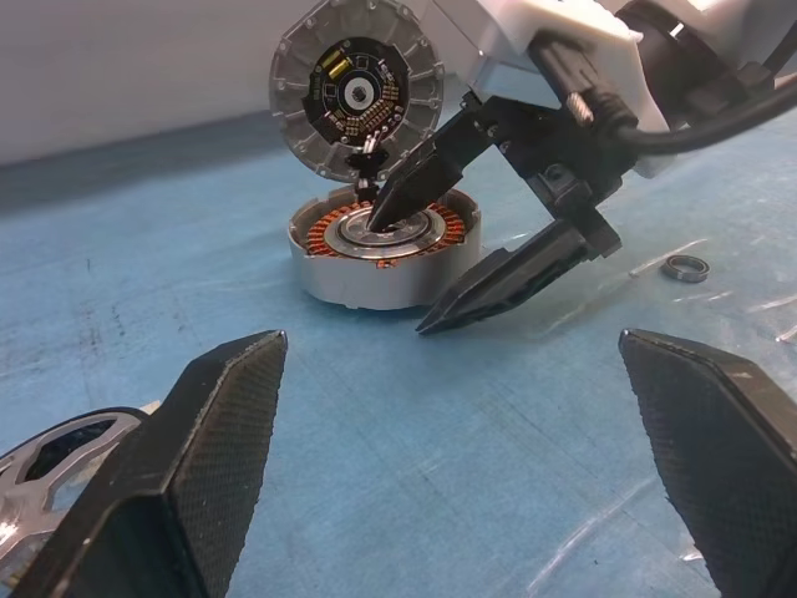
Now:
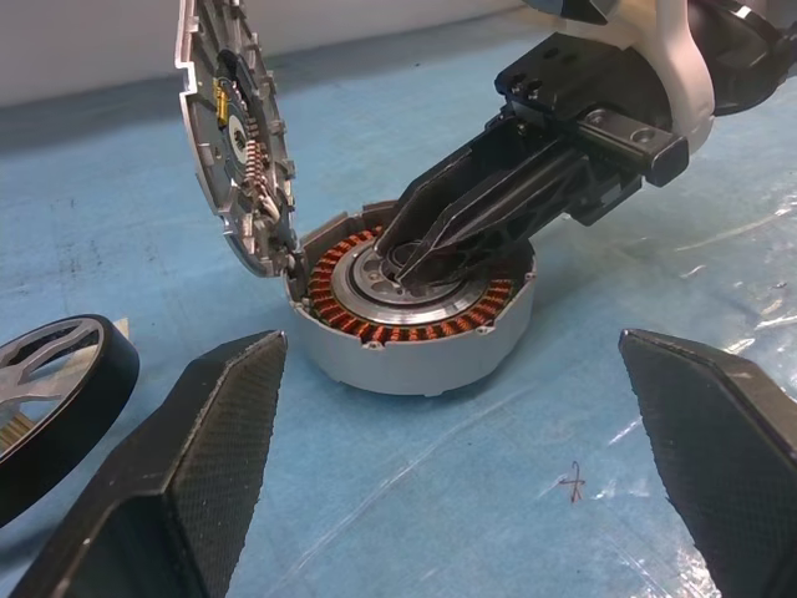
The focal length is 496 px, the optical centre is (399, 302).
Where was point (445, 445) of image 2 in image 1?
[570, 567]
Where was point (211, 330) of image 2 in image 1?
hidden
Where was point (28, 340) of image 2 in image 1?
[49, 438]
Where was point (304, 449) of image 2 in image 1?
[396, 576]
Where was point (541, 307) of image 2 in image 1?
hidden
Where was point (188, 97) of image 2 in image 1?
moved
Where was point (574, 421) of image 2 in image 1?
hidden
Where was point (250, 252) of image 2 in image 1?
moved
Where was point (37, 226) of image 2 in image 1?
[52, 291]
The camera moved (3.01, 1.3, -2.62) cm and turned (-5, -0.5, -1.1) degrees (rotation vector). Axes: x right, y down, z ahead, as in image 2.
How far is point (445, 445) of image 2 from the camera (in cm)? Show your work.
Same point in image 1: (570, 567)
Lens distortion: small
Corrected for the turn = (570, 567) rotated by (5, 0.5, 1.1) degrees = (563, 517)
Shift in x = 563 - 445 = 118 px
Pixels from centre = 563 - 399 = 164 px
Depth = (focal length * move right - pixels from centre * move ahead) / shift = (496 * 3.01 - 164 * (-2.62)) / 118 = (1492.96 - (-429.68)) / 118 = 1922.64 / 118 = 16.3 cm
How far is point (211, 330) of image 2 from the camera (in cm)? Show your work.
Same point in image 1: hidden, so can't triangulate
Depth: about 21.2 cm
